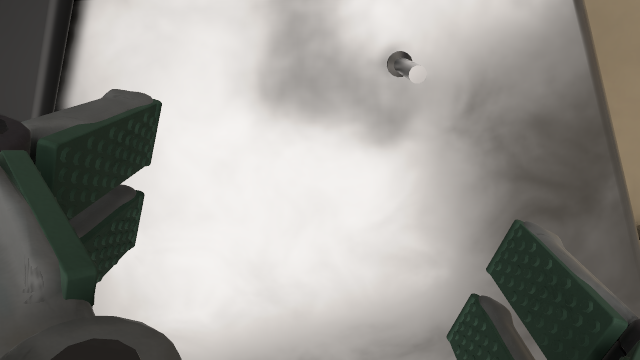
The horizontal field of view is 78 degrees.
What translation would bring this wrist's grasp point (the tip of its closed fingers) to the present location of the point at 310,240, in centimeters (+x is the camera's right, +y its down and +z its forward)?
(-0.6, 2.4, 13.8)

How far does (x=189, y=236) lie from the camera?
26.7 cm

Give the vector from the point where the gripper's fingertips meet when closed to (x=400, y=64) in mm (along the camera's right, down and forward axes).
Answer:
(41, -75, 72)

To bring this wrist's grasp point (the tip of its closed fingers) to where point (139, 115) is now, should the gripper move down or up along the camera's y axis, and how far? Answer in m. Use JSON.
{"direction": "up", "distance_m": 0.033}

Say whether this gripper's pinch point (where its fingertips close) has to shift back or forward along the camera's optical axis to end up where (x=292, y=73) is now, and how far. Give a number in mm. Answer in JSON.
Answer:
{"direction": "forward", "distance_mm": 98}

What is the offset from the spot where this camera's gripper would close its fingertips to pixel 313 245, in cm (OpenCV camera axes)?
(-0.4, 2.8, 14.0)

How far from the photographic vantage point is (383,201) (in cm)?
25.5

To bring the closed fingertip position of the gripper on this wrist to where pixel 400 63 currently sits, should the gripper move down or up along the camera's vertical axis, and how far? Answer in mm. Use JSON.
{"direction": "up", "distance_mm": 76}

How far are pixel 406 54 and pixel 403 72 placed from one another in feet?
0.111

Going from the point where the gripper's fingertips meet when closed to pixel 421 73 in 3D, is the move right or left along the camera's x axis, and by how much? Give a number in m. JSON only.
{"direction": "right", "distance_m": 0.045}

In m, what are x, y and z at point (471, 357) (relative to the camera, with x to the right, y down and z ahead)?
(0.047, 0.055, 0.124)

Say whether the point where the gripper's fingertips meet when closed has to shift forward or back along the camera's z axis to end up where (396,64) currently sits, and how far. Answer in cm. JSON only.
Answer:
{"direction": "forward", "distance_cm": 8.1}

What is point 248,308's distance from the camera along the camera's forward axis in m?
0.288

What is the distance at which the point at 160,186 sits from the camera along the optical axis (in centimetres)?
25.4

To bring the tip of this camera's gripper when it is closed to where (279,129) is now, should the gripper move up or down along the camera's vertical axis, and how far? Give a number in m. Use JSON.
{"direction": "up", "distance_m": 0.047}

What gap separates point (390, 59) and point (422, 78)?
0.155ft

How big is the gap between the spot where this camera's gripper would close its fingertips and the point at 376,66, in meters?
0.130

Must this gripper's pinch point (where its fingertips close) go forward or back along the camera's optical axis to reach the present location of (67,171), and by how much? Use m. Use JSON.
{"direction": "back", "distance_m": 0.052}

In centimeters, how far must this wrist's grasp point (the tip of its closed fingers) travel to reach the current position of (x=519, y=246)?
6.0
